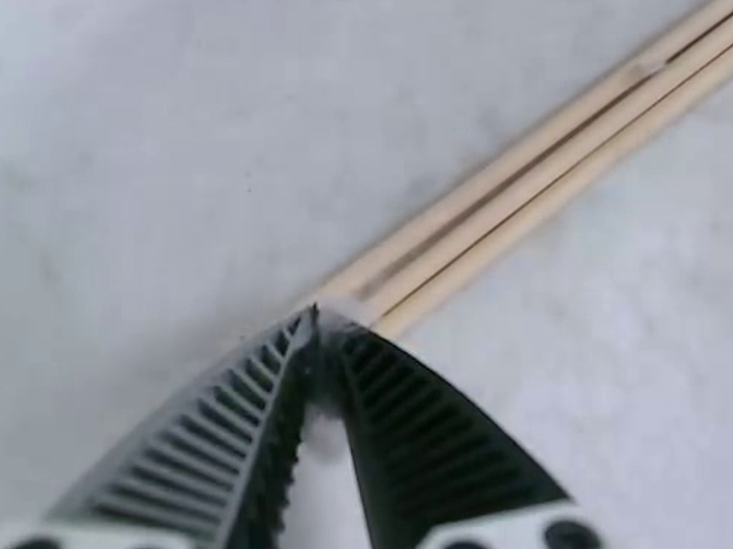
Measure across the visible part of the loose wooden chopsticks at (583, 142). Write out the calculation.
True span ≈ 1.7 cm
Edges: (559, 109), (603, 169)
Apparent span = √((603 − 559)² + (169 − 109)²) = 74 px
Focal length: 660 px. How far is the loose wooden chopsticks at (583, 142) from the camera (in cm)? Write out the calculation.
Depth = focal length × true span ÷ apparent span = 660 × 1.7 ÷ 74 = 15.2 cm
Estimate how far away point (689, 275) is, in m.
0.140
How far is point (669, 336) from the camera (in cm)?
13.6
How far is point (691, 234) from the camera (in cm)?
14.3
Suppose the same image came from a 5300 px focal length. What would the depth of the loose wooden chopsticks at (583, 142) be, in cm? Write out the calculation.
Depth = focal length × true span ÷ apparent span = 5300 × 1.7 ÷ 74 = 121.8 cm
